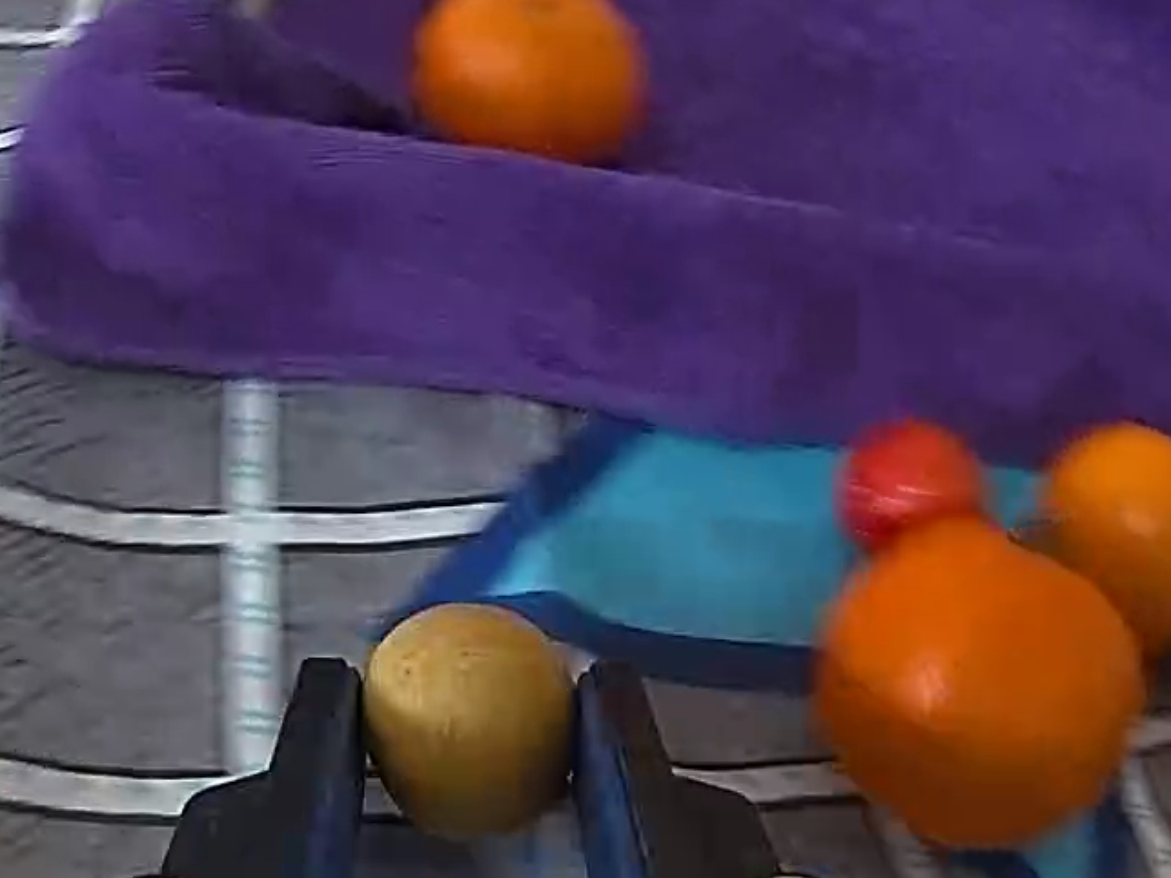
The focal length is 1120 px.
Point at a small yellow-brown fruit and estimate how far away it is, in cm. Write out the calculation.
Pixel: (467, 693)
Opposite edges: (467, 605), (467, 837)
Size in pixels = 837 - 605 = 232 px
Physical size ~ 2.4 cm
Distance = focal length * physical size / size in pixels = 1120 * 2.4 / 232 = 11.6 cm
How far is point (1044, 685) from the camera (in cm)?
11.3
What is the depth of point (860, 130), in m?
0.234
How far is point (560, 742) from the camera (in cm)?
11.1
